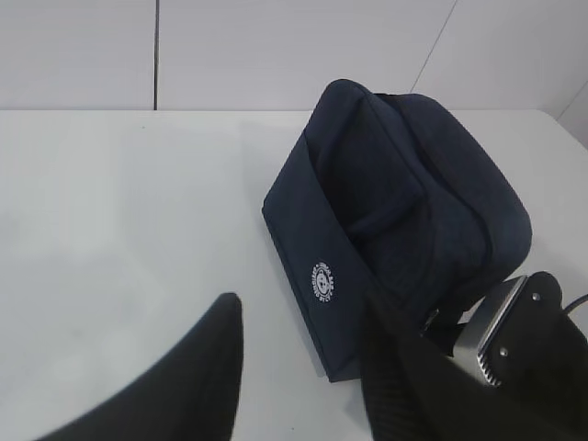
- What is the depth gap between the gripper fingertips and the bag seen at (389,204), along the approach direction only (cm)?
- Around 21.4 cm forward.
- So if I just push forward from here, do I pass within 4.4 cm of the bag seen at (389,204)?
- no
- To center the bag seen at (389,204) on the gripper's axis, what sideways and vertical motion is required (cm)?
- Move 6.7 cm right and 4.7 cm down.
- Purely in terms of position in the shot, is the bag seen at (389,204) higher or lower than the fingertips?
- In the shot, the bag seen at (389,204) appears higher than the fingertips.
